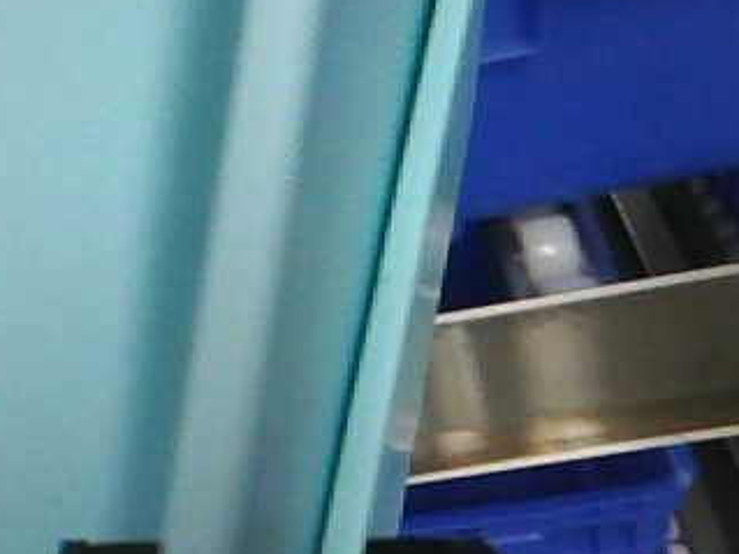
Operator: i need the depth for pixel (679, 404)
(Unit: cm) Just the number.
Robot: 45.3
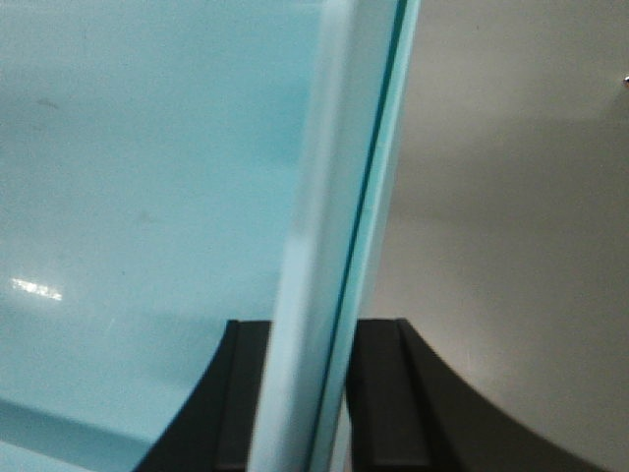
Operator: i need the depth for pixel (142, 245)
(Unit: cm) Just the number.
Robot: 19.0
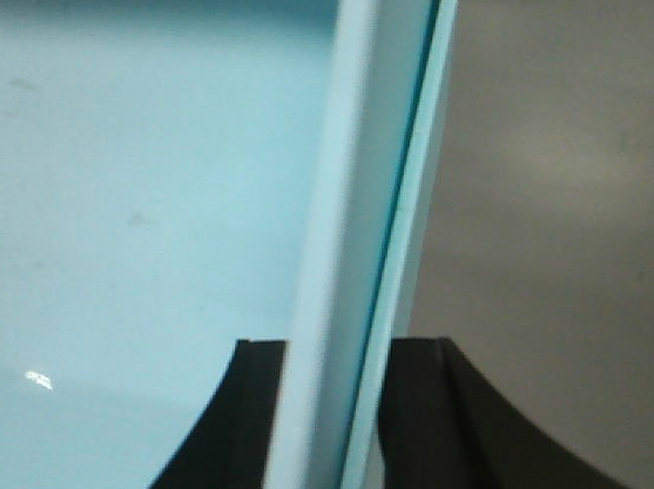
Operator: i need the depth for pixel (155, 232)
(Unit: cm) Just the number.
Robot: 19.5
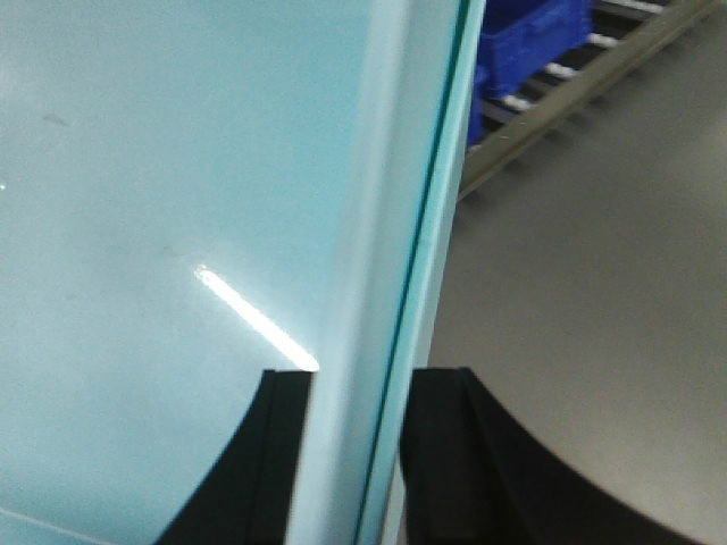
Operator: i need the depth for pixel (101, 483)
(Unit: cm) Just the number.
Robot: 21.0
